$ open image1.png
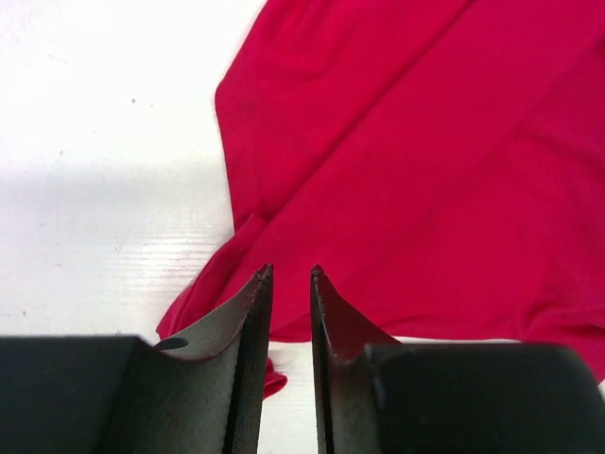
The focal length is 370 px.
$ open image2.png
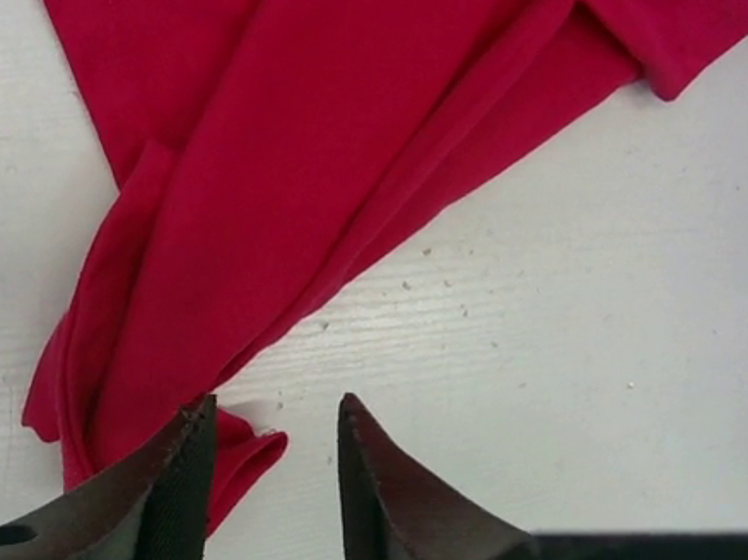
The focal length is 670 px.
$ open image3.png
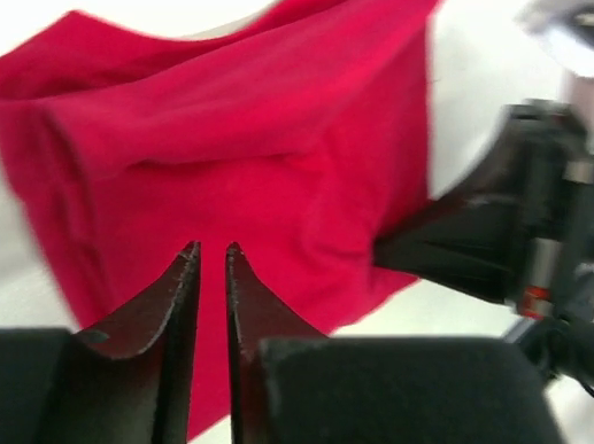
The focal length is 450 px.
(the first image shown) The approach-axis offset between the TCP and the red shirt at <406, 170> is 9.7 cm.
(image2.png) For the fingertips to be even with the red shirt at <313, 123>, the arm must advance 12.2 cm.
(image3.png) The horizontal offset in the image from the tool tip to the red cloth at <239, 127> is 1.1 cm right.
